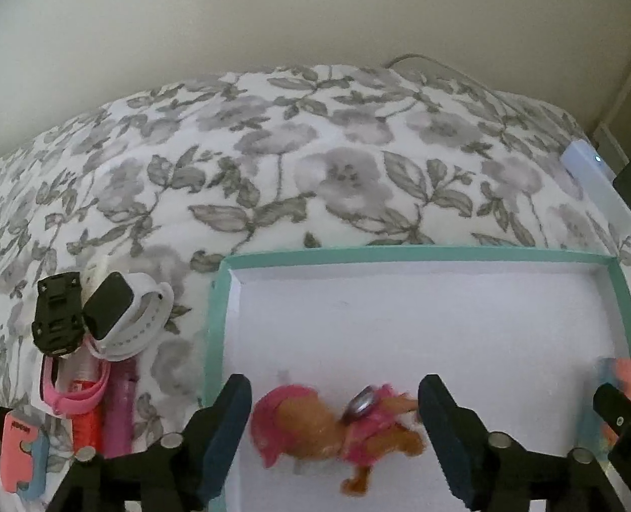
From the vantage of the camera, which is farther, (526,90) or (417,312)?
(526,90)

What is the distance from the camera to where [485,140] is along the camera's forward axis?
260 mm

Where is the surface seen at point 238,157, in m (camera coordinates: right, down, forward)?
(-0.066, -0.086, 0.252)

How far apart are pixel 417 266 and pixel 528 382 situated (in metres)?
0.105

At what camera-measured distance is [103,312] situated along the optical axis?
14.3 cm

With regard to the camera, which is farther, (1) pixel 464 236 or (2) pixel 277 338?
(1) pixel 464 236

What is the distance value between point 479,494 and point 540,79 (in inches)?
20.01

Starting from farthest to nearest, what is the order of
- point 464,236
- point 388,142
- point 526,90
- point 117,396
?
point 526,90 → point 388,142 → point 464,236 → point 117,396

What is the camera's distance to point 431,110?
0.282 meters

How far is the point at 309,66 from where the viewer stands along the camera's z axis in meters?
0.338

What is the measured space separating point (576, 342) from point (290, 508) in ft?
0.716

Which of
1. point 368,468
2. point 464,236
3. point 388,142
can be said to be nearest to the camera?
point 368,468

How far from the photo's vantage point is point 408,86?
1.008 ft

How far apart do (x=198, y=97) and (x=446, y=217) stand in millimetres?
304

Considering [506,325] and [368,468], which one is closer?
[368,468]

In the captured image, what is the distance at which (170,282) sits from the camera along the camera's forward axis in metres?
0.197

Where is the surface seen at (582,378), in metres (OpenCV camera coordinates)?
(0.186, 0.078, 0.143)

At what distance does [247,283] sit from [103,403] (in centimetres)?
12.6

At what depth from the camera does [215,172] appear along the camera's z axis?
24.5 cm

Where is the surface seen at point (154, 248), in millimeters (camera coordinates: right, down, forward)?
(-121, -9, 212)

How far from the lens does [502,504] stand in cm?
4.2

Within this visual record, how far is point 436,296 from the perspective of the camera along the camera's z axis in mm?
179

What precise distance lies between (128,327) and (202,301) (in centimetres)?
5.7
